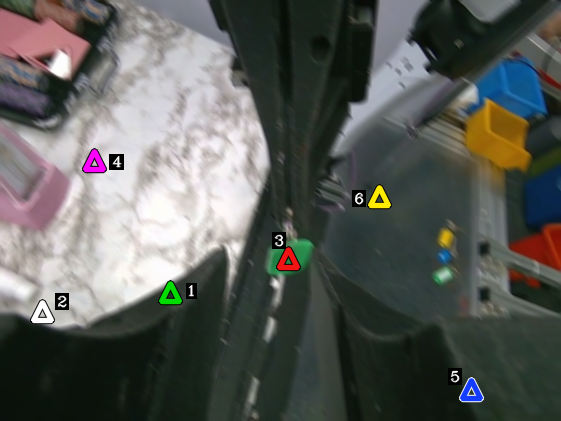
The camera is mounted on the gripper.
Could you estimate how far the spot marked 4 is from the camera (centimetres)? 57.8cm.
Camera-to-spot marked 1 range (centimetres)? 9.5cm.
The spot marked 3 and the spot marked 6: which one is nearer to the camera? The spot marked 3.
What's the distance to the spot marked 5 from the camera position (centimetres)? 2.9cm.
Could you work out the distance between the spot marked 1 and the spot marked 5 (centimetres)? 8.2cm.
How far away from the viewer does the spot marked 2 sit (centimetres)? 47.7cm.
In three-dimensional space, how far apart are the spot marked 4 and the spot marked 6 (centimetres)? 56.5cm.
